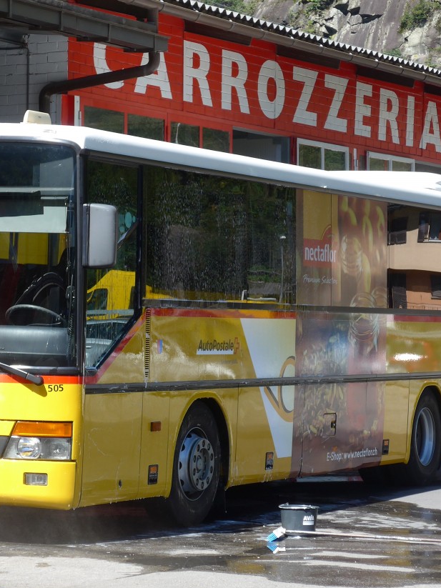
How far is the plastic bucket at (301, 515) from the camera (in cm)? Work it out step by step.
Edge pixels: (280, 517), (317, 517)
Physical size ~ 27.9 cm
Size in the image = 317 - 280 = 37 px
Focal length ~ 2790 px
Distance from the camera = focal length * physical size / size in the image = 2790 * 27.9 / 37 = 2103.8 cm
